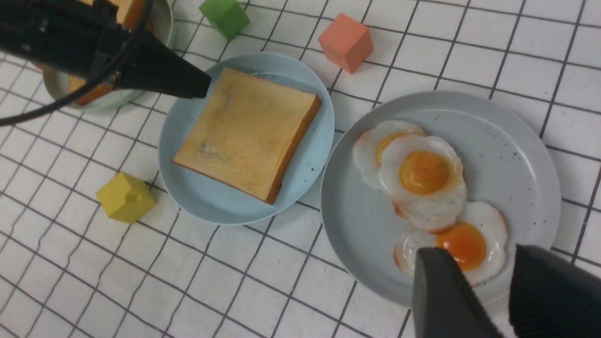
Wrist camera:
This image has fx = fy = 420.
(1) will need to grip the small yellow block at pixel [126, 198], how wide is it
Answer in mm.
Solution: approx. 48 millimetres
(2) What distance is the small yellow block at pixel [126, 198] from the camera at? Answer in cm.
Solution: approx. 42 centimetres
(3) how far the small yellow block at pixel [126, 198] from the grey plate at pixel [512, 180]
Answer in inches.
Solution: approx. 14 inches
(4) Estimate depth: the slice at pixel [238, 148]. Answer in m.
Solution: approx. 0.41 metres
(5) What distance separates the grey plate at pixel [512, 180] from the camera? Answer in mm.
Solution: approx. 348 millimetres
